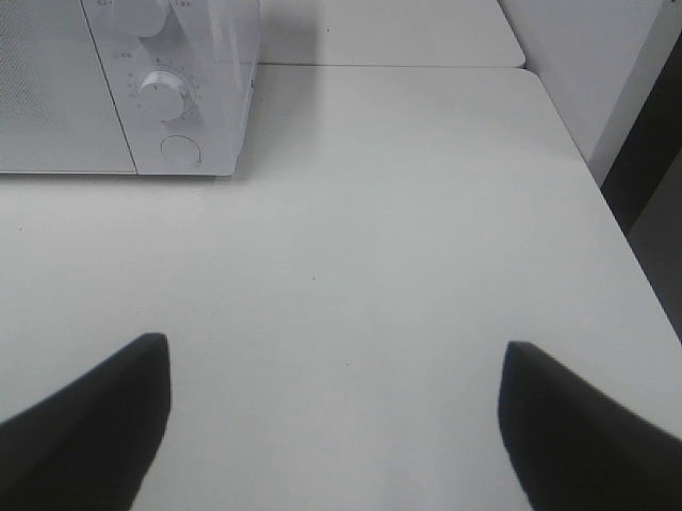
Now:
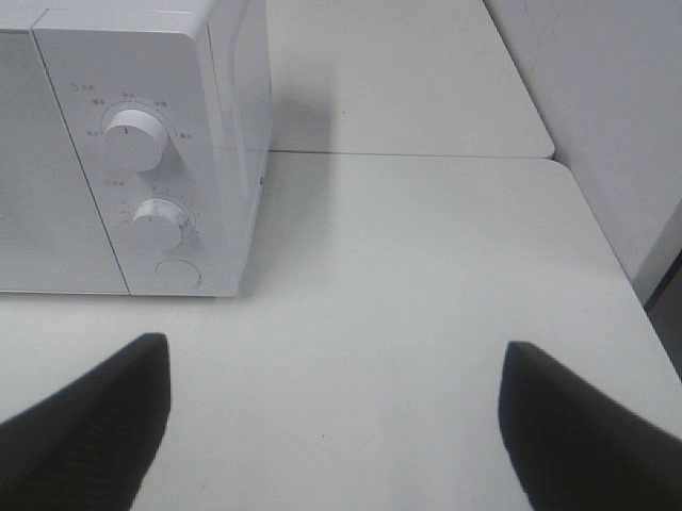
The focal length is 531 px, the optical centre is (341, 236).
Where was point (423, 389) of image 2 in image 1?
[400, 245]
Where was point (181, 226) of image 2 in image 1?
[183, 96]
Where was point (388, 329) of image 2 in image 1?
[370, 202]
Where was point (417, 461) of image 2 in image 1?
[394, 295]
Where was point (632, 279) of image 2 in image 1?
[588, 160]
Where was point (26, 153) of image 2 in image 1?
[43, 25]
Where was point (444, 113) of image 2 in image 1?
[424, 30]
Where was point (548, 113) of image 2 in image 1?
[520, 28]
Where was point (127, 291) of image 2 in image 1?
[135, 170]
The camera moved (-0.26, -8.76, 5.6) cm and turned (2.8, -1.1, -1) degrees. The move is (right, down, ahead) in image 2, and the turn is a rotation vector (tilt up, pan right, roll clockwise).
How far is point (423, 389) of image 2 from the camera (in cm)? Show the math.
Match in image 1: (400, 245)
Lens distortion: small
Corrected for the turn = (400, 245) rotated by (-2.8, 1.1, 1) degrees = (410, 272)
Parallax in y = 272 − 389 = -117 px
Pixels from centre = 272 − 236 = 36 px
Depth = (focal length × move down − pixels from centre × move ahead) / parallax = (531 × (-8.76) − 36 × 5.6) / (-117) = (-4651.56 − 201.6) / (-117) = -4853.16 / (-117) = 41.5 cm
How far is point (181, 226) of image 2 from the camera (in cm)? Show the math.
Match in image 1: (183, 96)
Lens distortion: small
Corrected for the turn = (183, 96) rotated by (-2.8, 1.1, 1) degrees = (198, 122)
Parallax in y = 122 − 226 = -104 px
Pixels from centre = 122 − 236 = -114 px
Depth = (focal length × move down − pixels from centre × move ahead) / parallax = (531 × (-8.76) − (-114) × 5.6) / (-104) = (-4651.56 − (-638.4)) / (-104) = -4013.16 / (-104) = 38.6 cm
